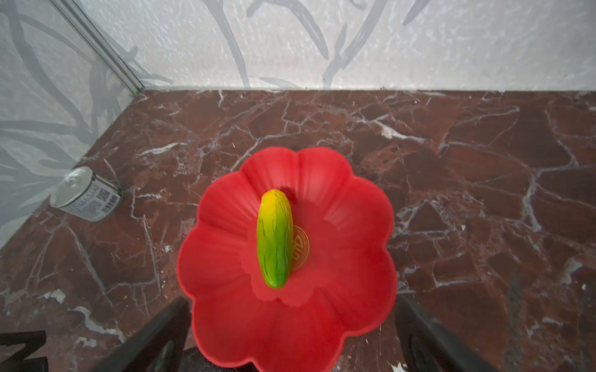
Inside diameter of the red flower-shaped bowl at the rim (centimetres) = 23
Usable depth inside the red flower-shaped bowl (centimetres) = 5
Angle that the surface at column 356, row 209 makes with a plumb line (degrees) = 45
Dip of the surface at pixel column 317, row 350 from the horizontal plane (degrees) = 51
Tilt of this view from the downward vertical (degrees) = 34
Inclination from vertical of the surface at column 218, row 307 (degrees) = 43
